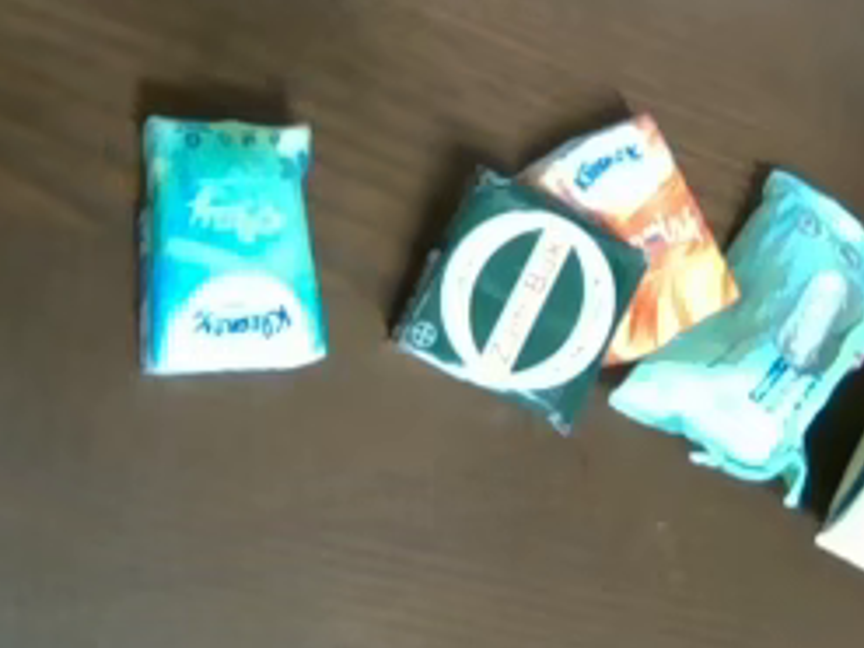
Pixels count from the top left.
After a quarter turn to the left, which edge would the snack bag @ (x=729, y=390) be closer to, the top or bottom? Top
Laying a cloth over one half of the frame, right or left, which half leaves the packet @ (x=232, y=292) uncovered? Right
